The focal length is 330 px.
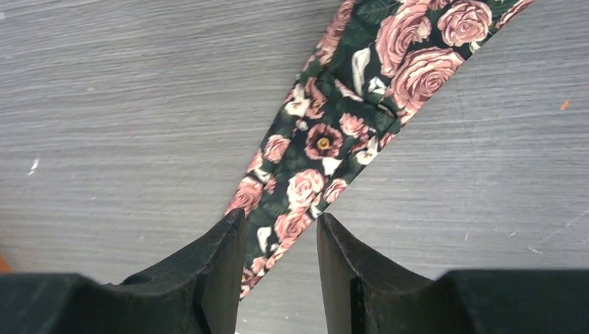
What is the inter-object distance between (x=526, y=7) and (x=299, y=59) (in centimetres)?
11.2

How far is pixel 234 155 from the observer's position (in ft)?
0.76

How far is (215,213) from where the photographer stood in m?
0.26

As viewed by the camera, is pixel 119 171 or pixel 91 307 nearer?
pixel 91 307

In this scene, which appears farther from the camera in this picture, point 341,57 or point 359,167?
point 359,167

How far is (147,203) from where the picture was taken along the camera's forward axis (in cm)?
27.3

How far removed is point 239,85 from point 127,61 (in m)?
0.08

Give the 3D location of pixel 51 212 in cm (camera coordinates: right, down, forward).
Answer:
(-23.3, 4.3, 31.0)

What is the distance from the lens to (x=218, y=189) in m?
0.25

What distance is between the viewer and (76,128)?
25.7cm

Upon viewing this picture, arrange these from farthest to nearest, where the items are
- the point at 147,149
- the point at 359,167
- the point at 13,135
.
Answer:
the point at 13,135 → the point at 147,149 → the point at 359,167

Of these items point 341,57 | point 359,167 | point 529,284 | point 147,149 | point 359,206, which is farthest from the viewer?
point 147,149

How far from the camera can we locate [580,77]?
0.17m

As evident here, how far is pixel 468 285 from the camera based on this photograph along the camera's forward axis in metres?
0.03

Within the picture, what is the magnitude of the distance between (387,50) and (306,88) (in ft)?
0.16

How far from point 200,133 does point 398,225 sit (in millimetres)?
150

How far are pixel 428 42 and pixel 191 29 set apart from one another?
0.441 ft

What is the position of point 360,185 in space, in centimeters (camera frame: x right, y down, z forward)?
(4.3, 1.2, 21.9)

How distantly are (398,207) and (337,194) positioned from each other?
41mm

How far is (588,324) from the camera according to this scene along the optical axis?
31 mm

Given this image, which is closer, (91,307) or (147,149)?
(91,307)

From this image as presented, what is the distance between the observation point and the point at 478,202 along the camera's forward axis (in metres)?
0.20

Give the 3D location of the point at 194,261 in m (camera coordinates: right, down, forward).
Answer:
(-0.026, 0.024, 0.084)
